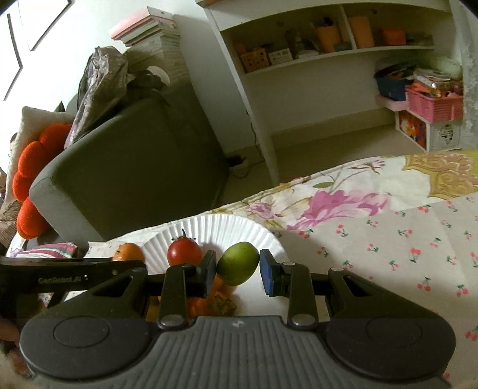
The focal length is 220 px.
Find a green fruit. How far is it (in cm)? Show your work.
Location: (238, 264)
Edges: (222, 280), (253, 246)
Apparent size = sqrt((253 - 222)**2 + (280 - 246)**2) = 46 px
True size ~ 3.0 cm
Distance = focal length * true size / apparent size = 220 * 3.0 / 46 = 14.3 cm
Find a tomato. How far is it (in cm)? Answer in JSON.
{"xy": [183, 250], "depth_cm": 21.4}
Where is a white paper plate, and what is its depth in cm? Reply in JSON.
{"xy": [216, 231], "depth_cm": 24.5}
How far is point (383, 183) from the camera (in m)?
0.24
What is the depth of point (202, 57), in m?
0.85
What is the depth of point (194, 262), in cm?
21.5
